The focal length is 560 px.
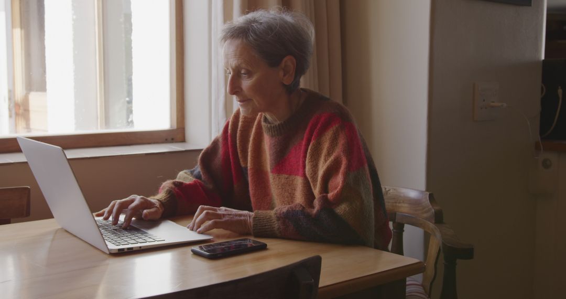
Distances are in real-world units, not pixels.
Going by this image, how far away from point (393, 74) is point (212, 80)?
66 centimetres

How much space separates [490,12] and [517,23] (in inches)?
5.9

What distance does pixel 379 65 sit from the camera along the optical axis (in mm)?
2127

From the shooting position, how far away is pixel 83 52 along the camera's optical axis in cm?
223

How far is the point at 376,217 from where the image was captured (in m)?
1.48

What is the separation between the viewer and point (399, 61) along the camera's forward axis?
2.03 metres

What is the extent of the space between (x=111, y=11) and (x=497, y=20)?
1483 millimetres

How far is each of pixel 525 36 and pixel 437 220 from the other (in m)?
1.04

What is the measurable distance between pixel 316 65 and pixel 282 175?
760 mm

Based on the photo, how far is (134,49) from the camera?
7.61ft

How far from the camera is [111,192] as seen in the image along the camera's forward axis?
1943 mm

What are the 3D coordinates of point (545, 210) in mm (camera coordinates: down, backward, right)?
(240, -2217, 1030)

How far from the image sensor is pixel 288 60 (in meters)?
1.54

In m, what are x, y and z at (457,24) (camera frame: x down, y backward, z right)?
(-0.43, -1.95, 0.60)

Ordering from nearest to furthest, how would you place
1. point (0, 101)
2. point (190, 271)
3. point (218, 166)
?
point (190, 271), point (218, 166), point (0, 101)

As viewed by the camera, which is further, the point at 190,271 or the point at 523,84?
the point at 523,84

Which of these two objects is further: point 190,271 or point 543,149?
point 543,149

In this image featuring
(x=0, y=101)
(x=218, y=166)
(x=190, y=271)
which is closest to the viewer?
(x=190, y=271)

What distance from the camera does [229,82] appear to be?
154 cm

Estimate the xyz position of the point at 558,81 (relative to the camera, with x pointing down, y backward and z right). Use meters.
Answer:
(-0.27, -2.24, 1.10)

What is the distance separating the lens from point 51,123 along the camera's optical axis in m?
2.14

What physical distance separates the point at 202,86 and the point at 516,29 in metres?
1.21
